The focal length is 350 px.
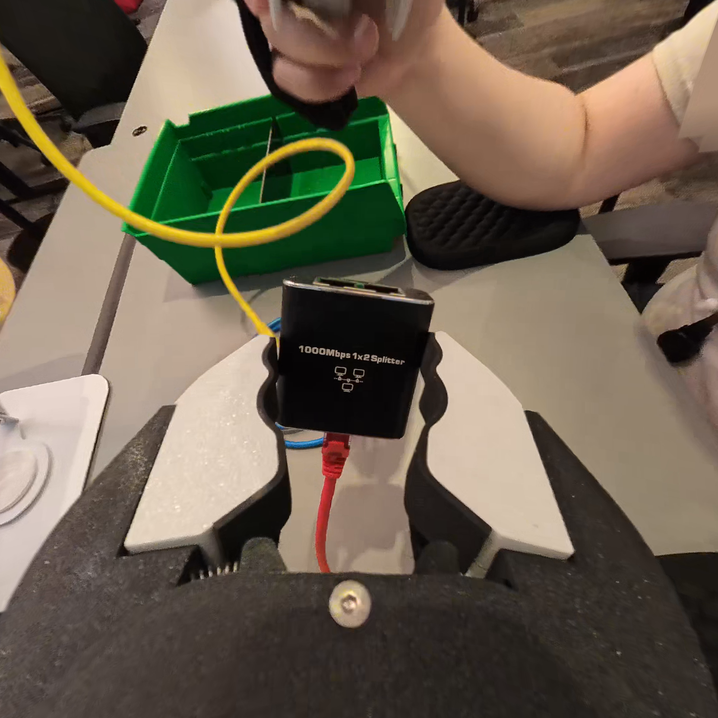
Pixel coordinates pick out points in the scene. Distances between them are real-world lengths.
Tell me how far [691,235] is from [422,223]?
0.386 m

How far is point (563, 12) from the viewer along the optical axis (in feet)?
6.318

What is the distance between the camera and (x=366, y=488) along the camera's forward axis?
297mm

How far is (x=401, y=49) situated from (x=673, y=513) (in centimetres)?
35.6

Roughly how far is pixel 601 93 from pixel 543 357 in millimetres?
234

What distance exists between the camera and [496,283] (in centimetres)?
37.3

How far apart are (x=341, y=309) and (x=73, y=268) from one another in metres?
0.582

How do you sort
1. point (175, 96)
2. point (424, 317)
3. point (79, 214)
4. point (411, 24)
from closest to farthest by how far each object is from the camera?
1. point (424, 317)
2. point (411, 24)
3. point (79, 214)
4. point (175, 96)

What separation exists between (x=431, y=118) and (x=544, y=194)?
0.479 feet

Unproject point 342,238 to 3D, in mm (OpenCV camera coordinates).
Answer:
(-19, -134, 390)

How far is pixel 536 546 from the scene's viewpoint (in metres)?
0.061

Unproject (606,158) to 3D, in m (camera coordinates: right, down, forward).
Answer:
(0.219, -0.178, 0.312)

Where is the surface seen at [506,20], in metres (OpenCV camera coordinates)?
(0.838, -1.925, 2.000)

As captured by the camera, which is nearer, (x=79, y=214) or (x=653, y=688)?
(x=653, y=688)

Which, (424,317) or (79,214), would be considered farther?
(79,214)

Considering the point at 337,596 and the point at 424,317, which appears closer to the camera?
the point at 337,596

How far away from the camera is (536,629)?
47 millimetres

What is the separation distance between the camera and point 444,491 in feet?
0.228

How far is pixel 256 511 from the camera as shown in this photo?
6.7 centimetres

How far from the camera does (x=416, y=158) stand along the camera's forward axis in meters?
0.491

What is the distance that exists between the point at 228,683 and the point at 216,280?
45.9 cm

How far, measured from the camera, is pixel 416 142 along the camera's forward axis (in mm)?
507

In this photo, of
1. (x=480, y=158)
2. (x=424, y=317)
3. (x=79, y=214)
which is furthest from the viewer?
(x=79, y=214)
